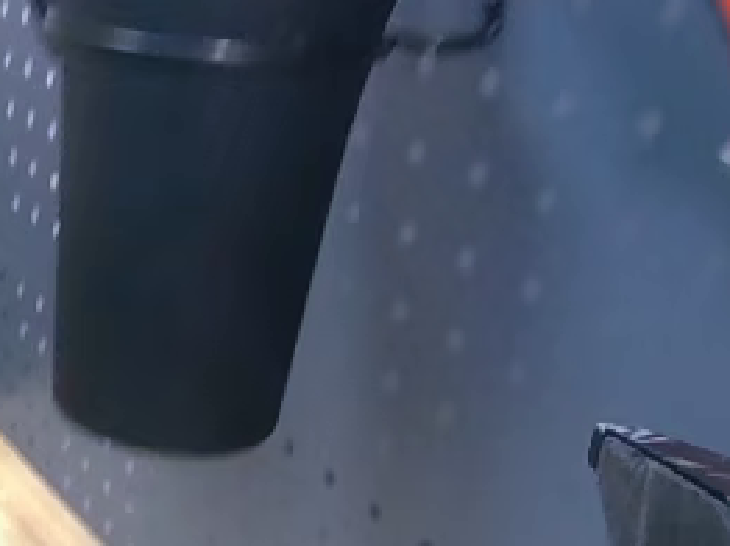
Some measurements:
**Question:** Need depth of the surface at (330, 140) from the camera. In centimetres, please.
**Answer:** 25.8 centimetres

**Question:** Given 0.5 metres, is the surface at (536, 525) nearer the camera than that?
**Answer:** Yes

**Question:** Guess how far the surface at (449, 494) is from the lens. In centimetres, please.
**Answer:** 33.8 centimetres

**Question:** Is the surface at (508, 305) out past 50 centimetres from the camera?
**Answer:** No

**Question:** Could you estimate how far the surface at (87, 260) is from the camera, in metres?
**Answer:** 0.257 metres

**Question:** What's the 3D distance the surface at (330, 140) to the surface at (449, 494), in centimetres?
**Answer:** 13.0 centimetres

